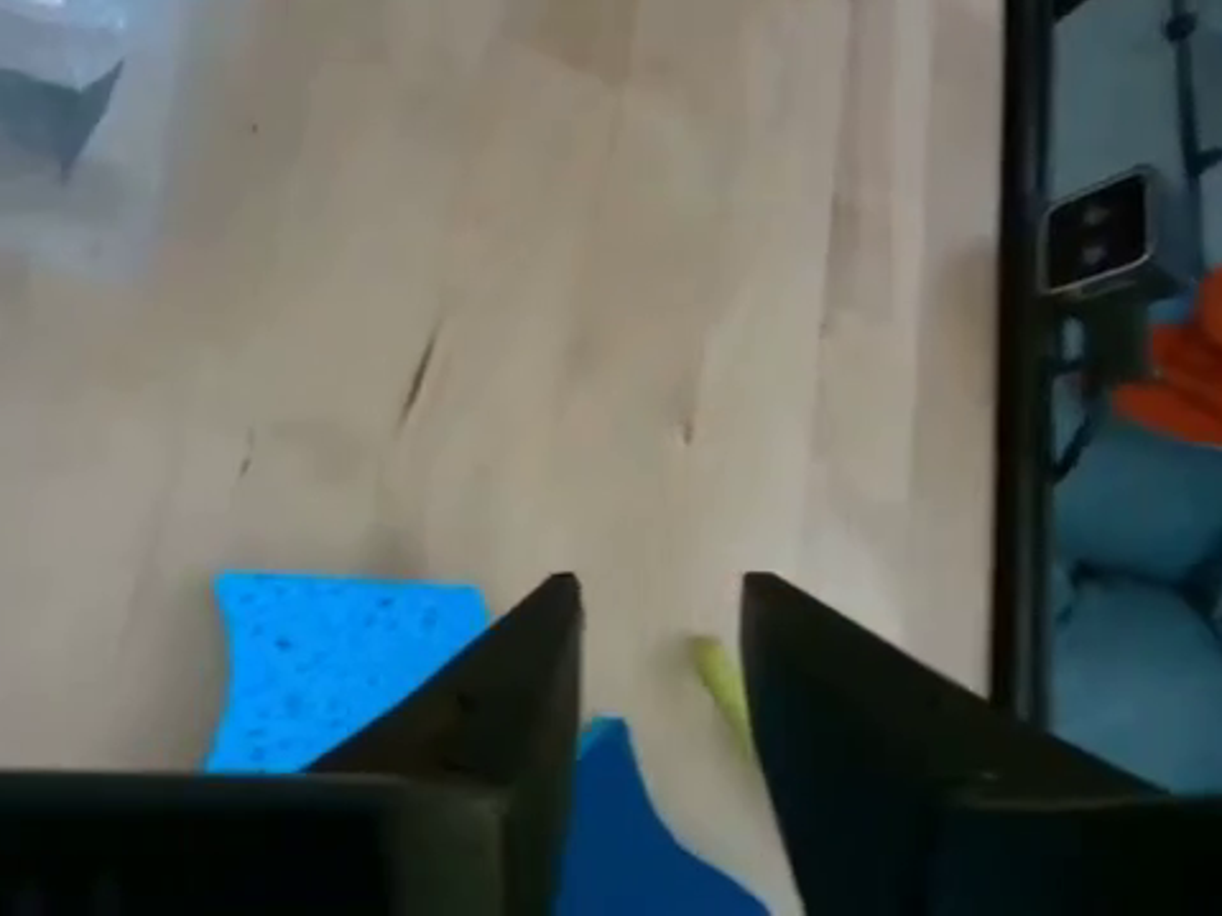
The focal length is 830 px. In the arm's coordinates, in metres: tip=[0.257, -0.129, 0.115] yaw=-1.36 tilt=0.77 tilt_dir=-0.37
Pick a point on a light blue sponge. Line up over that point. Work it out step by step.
Light blue sponge: pixel (335, 667)
Going straight down, the gripper lands at: (377, 655)
Gap right in the image ≈ -0.014 m
Gap up in the image ≈ -0.004 m
Image right, in the arm's axes = (cos(yaw), sin(yaw)) = (cos(-1.36), sin(-1.36)) = (0.209, -0.978)
Image up, in the arm's axes = (-sin(yaw), cos(yaw)) = (0.978, 0.209)
Move = gap right × image right + gap up × image up = -0.014 × (0.209, -0.978) + (-0.004) × (0.978, 0.209) = (-0.007, 0.013) m
New position = tip + move = (0.257, -0.129) + (-0.007, 0.013) = (0.250, -0.116) m
Distance to move = √((-0.007)² + 0.013²) = 0.015 m
Lined up to begin with (within 0.02 m)? 0.015 < 0.02, so yes
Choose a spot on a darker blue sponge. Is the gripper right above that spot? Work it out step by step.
Darker blue sponge: pixel (626, 827)
Going straight down, the gripper lands at: (377, 655)
Gap right in the image ≈ 0.070 m
Gap up in the image ≈ -0.047 m
Image right, in the arm's axes = (cos(yaw), sin(yaw)) = (cos(-1.36), sin(-1.36)) = (0.209, -0.978)
Image up, in the arm's axes = (-sin(yaw), cos(yaw)) = (0.978, 0.209)
Move = gap right × image right + gap up × image up = 0.070 × (0.209, -0.978) + (-0.047) × (0.978, 0.209) = (-0.031, -0.078) m
New position = tip + move = (0.257, -0.129) + (-0.031, -0.078) = (0.226, -0.207) m
Distance to move = √((-0.031)² + (-0.078)²) = 0.084 m
Lined up (within 0.02 m)? 0.084 ≥ 0.02, so no
